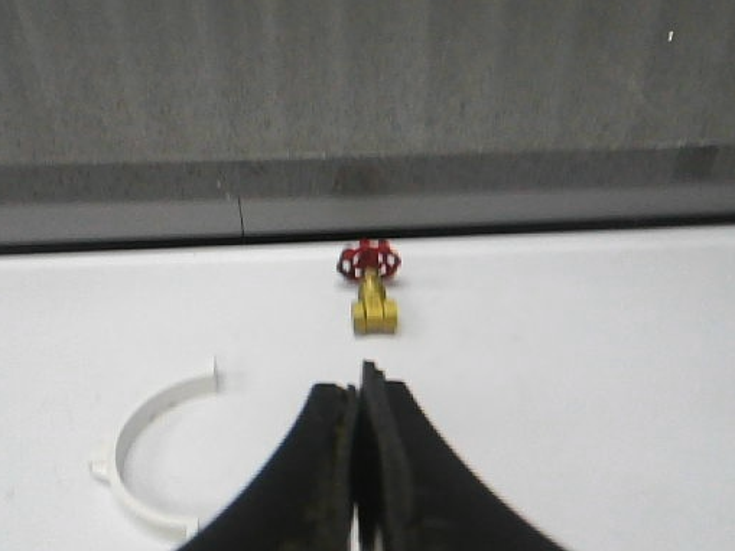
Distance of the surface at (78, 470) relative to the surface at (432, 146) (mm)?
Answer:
361 mm
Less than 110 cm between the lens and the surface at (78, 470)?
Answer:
Yes
